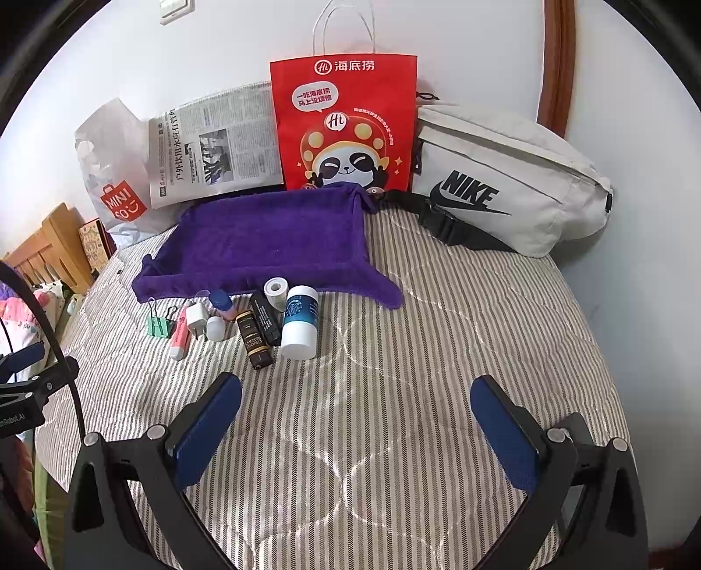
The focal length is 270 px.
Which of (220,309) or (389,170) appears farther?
(389,170)

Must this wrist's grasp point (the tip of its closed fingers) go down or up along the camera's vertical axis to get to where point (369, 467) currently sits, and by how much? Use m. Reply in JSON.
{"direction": "down", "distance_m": 0.107}

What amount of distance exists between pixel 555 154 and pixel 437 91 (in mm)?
274

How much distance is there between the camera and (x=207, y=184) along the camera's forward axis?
42.6 cm

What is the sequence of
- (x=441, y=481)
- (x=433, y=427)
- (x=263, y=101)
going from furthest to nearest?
(x=263, y=101) > (x=433, y=427) > (x=441, y=481)

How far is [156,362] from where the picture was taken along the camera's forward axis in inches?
10.39

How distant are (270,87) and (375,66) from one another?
0.562 ft

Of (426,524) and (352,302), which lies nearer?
(426,524)

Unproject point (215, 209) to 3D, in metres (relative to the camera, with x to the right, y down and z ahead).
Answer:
(-0.267, -0.168, 0.442)

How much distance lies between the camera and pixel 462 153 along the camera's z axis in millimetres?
347

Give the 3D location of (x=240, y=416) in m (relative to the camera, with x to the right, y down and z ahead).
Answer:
(-0.112, 0.115, 0.226)

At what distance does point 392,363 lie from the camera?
0.870ft

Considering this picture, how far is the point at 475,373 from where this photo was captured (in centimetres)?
25.2

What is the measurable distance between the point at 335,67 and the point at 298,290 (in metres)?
0.35

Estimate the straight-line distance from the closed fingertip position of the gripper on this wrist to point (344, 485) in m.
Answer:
0.13

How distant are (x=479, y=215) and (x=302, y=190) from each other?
301mm

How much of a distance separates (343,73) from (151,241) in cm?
49.2

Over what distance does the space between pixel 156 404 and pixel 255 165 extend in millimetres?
412

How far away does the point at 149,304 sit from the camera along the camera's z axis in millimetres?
327

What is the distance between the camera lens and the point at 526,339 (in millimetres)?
274

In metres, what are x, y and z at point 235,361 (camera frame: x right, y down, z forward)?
(-0.131, 0.069, 0.269)

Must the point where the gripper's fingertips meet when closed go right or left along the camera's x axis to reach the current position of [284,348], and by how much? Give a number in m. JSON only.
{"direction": "left", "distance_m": 0.071}

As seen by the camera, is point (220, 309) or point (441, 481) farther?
point (220, 309)

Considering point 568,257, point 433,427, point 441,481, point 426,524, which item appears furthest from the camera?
point 568,257

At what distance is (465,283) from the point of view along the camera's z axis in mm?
337

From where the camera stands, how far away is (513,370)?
0.820 feet

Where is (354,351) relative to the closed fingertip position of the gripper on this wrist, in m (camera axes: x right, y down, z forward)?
(-0.003, 0.019, 0.147)
